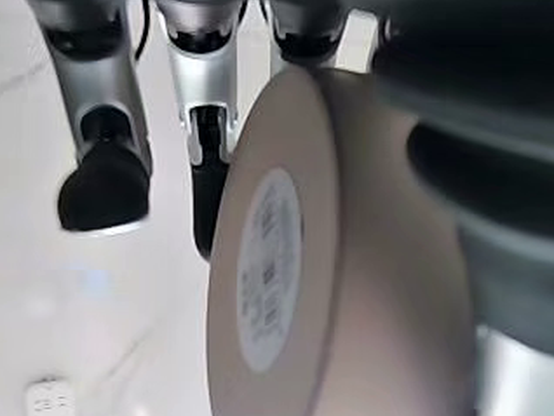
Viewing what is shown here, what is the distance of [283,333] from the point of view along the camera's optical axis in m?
0.094

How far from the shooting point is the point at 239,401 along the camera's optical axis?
10.9 cm

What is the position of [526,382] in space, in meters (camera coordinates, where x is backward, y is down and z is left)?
(-0.070, 0.024, -0.034)

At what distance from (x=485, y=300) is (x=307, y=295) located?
2.9 centimetres

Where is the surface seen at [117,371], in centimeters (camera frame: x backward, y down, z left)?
(-86.2, 27.1, 26.6)

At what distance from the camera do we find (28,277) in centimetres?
81.3

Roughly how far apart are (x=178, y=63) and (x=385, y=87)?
92mm

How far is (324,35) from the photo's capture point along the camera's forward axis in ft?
0.420

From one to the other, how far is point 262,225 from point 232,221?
19 millimetres

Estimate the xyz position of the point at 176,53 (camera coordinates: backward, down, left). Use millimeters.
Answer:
(-142, -39, 26)

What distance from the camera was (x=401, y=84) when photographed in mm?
63

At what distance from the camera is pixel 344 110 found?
91 mm

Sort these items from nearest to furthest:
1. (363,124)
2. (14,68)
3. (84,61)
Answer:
(363,124), (84,61), (14,68)

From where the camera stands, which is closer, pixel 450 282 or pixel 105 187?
pixel 450 282

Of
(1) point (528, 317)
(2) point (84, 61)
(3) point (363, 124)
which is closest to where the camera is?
(1) point (528, 317)

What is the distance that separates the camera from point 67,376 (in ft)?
2.707

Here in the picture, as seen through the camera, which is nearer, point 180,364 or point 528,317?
point 528,317

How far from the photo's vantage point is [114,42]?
0.409ft

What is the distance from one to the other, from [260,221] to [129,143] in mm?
46

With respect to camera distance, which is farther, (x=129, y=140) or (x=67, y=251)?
(x=67, y=251)

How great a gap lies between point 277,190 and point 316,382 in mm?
39

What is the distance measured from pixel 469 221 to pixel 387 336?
2.7cm

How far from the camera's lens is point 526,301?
63 mm
